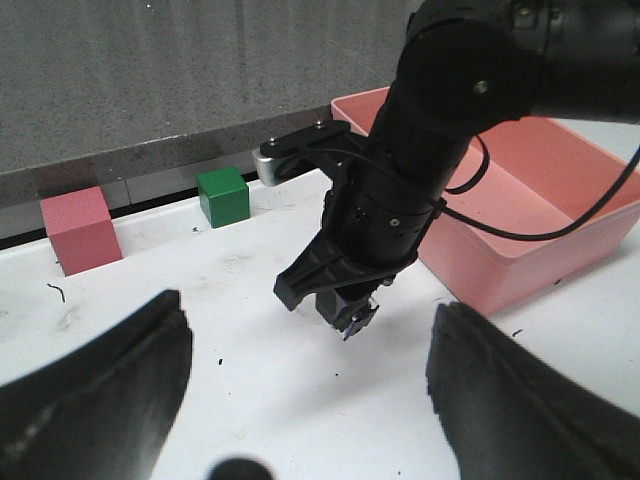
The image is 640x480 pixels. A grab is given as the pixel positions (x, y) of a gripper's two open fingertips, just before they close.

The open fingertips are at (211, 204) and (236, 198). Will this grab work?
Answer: No

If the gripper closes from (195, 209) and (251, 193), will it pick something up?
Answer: Yes

